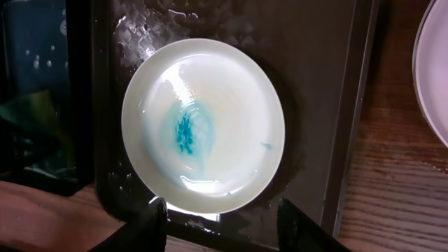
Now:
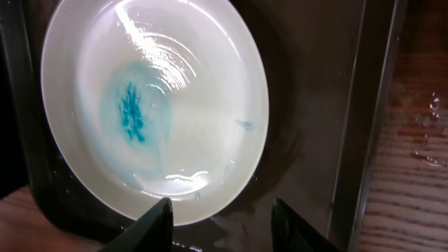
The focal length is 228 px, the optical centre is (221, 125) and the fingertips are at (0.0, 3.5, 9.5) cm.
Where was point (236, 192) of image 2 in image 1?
[257, 193]
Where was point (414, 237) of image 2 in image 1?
[376, 225]
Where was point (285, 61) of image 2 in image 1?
[295, 106]
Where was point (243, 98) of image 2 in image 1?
[267, 128]
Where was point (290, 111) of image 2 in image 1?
[297, 138]
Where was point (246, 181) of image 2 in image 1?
[265, 185]
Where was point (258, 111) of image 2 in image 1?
[277, 137]
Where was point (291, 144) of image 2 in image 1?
[297, 160]
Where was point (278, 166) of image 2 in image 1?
[288, 175]
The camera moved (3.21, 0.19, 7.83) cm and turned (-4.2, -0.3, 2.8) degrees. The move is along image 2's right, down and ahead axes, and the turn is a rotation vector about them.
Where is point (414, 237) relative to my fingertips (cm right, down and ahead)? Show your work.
Same point in image 1: (376, 225)
Lens distortion: small
With the camera's turn undone = (376, 225) rotated by (4.2, 0.3, -2.8) degrees = (378, 199)
Parallax in y = 199 - 237 = -38 px
Pixels from centre = 199 - 125 = 74 px
Depth = (focal length * move down - pixels from centre * move ahead) / parallax = (228 * 0.19 - 74 * 7.83) / (-38) = (43.32 - 579.42) / (-38) = -536.1 / (-38) = 14.1 cm
Right of the camera = (x - centre x) * depth / focal length = (414 - 221) * 14.1 / 228 = 11.9 cm
Down from the camera = (y - centre y) * depth / focal length = (237 - 125) * 14.1 / 228 = 6.9 cm
Offset = (right, down, depth) - fingertips = (11.9, 6.9, 14.1) - (0.0, 3.5, 9.5) = (11.9, 3.4, 4.6) cm
Between the fingers? no
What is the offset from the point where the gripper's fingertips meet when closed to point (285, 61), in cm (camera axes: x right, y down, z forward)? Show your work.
Same point in image 1: (295, 106)
Lens distortion: small
With the camera's turn undone = (295, 106) rotated by (4.2, 0.3, -2.8) degrees = (296, 85)
Parallax in y = 85 - 61 = 24 px
Pixels from centre = 85 - 125 = -40 px
Depth = (focal length * move down - pixels from centre * move ahead) / parallax = (228 * 0.19 - (-40) * 7.83) / 24 = (43.32 - (-313.2)) / 24 = 356.52 / 24 = 14.9 cm
Right of the camera = (x - centre x) * depth / focal length = (285 - 221) * 14.9 / 228 = 4.2 cm
Down from the camera = (y - centre y) * depth / focal length = (61 - 125) * 14.9 / 228 = -4.2 cm
Offset = (right, down, depth) - fingertips = (4.2, -4.2, 14.9) - (0.0, 3.5, 9.5) = (4.2, -7.7, 5.4) cm
Between the fingers? no
